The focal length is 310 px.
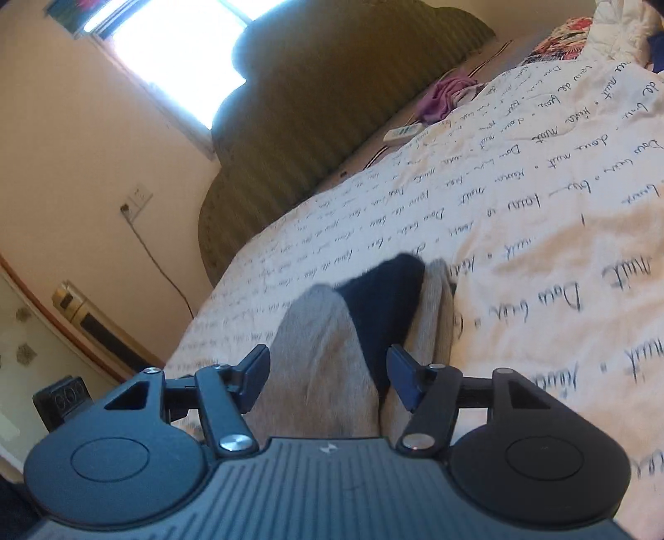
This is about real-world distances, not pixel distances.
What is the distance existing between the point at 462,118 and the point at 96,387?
171.3cm

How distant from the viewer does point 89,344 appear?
1.164m

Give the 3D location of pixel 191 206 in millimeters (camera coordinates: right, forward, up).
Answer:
(-566, 1169, 303)

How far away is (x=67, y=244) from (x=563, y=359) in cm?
151.6

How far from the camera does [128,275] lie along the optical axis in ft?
3.584

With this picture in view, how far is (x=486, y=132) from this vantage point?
415mm

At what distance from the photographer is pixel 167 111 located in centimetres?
105.2

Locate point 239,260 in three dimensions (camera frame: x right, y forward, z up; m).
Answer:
(-0.306, 1.030, 0.066)

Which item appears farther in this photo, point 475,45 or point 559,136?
point 475,45

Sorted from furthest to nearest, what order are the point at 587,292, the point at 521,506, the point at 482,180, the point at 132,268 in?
1. the point at 132,268
2. the point at 482,180
3. the point at 587,292
4. the point at 521,506

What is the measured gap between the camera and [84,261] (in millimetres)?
1003

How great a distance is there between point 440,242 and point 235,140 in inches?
41.95

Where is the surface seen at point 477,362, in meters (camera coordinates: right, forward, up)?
(0.107, 0.200, -0.059)

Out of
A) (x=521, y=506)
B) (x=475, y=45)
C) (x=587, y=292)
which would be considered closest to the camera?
(x=521, y=506)

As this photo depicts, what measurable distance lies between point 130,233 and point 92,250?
0.192 meters

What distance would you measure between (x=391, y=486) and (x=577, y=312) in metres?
0.191

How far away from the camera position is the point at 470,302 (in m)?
0.242

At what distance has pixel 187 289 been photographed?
121.6 cm

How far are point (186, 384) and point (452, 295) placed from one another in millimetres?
238

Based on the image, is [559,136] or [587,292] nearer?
[587,292]

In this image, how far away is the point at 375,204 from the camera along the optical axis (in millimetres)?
548

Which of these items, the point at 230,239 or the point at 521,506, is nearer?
the point at 521,506

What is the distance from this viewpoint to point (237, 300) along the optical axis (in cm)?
75.6
